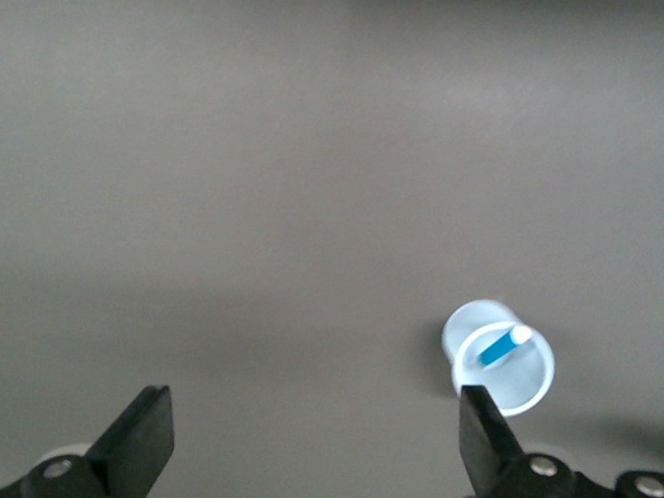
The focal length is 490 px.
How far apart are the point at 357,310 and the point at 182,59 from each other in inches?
13.24

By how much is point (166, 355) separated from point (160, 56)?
0.34 meters

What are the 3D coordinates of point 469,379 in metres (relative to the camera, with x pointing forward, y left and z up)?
(0.533, -0.148, -0.140)

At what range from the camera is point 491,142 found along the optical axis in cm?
51.5

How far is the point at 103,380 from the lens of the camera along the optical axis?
0.60 metres

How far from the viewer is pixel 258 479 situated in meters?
0.60

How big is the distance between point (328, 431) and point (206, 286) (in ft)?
0.73

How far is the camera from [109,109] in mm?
540

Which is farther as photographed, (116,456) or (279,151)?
(279,151)

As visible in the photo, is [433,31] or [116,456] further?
[433,31]

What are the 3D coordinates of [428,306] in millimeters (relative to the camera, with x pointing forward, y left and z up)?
(551, -108, -64)

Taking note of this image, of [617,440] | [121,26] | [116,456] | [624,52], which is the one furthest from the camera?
[617,440]

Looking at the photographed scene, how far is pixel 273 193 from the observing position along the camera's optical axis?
54.2cm

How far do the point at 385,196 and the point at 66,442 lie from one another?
49.3 centimetres

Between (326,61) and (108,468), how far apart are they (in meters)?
0.47

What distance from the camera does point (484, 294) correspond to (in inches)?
21.41

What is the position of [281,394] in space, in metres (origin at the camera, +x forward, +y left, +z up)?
(0.582, 0.059, -0.170)

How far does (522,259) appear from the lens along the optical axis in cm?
53.4

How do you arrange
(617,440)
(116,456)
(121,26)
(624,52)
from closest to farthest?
(116,456) → (624,52) → (121,26) → (617,440)

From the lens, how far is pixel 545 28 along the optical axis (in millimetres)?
491

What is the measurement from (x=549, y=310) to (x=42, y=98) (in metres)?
0.61

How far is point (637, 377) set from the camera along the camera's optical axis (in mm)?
546
